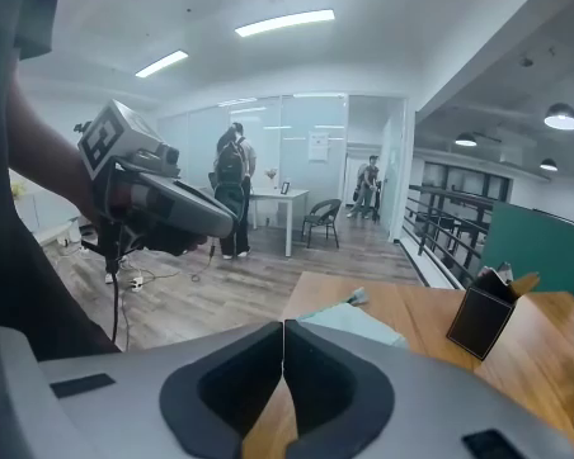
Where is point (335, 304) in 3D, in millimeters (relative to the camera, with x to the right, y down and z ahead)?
(108, 166, 400)

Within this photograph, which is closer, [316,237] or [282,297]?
[282,297]

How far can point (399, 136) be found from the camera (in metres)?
2.661

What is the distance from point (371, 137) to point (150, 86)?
4.822m

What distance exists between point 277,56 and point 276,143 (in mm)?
1568

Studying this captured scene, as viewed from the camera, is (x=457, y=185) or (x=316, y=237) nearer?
(x=316, y=237)

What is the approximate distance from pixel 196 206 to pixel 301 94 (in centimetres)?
339.0

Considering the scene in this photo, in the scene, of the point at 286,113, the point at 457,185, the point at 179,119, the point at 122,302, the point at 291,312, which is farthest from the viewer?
the point at 457,185

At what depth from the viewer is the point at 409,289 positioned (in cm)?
44.0

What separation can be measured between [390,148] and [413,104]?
3.042 ft

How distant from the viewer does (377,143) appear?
356.1 centimetres

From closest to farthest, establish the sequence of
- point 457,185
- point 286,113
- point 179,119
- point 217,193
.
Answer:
1. point 217,193
2. point 286,113
3. point 179,119
4. point 457,185

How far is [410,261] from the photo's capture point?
2.281 m

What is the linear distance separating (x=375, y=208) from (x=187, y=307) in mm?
3788

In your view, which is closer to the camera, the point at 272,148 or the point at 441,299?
the point at 441,299

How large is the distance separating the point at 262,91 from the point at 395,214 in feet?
9.975

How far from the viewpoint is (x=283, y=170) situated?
10.252 feet

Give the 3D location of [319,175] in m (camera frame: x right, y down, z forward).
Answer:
(0.524, -0.871, 3.011)

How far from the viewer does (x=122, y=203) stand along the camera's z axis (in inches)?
6.02

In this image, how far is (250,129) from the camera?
3109 millimetres

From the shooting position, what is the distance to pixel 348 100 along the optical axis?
2.623 metres

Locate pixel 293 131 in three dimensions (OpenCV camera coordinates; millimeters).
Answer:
(117, -1620, 2948)

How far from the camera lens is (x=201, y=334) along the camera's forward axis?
1141mm
